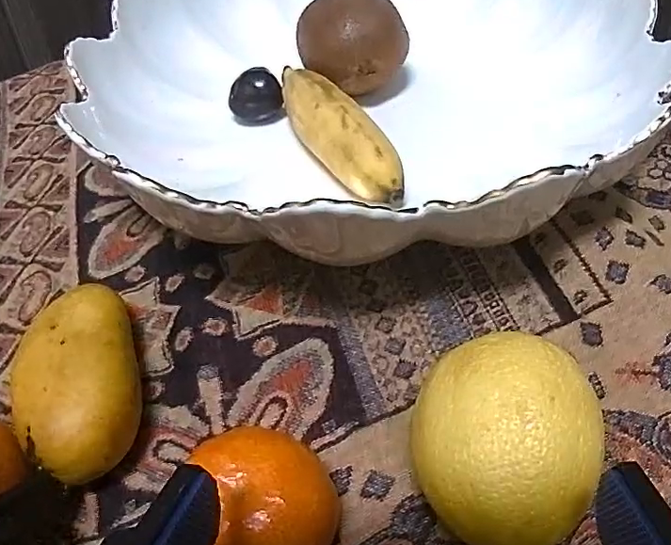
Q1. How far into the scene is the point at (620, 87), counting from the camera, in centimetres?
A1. 23.9 centimetres.

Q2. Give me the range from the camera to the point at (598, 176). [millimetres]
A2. 183 millimetres.

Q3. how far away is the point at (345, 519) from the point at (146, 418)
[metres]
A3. 0.080 metres.

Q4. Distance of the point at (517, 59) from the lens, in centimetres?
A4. 29.8 centimetres.

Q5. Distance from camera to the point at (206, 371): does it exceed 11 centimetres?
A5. Yes.

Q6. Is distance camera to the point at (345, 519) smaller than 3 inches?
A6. No.

